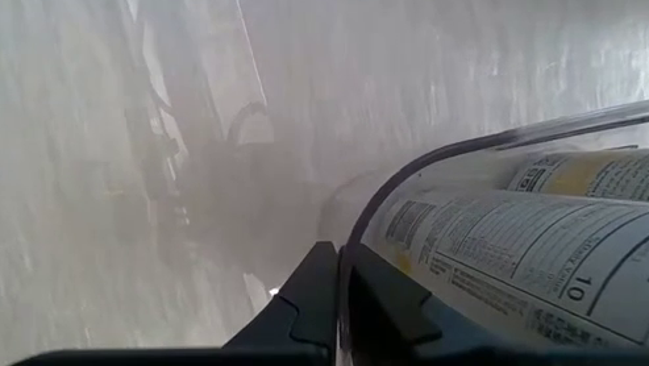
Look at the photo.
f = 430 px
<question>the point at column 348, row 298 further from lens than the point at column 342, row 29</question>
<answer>No</answer>
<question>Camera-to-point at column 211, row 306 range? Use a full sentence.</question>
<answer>The z-distance from the camera to the point at column 211, row 306 is 190 millimeters.</answer>
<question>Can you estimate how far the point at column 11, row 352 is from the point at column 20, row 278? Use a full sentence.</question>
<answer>A straight line from the point at column 20, row 278 to the point at column 11, row 352 would be 33 millimeters long.</answer>
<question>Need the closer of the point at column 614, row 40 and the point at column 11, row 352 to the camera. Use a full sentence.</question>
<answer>Of the two, the point at column 614, row 40 and the point at column 11, row 352, the one nearest the camera is the point at column 11, row 352.</answer>
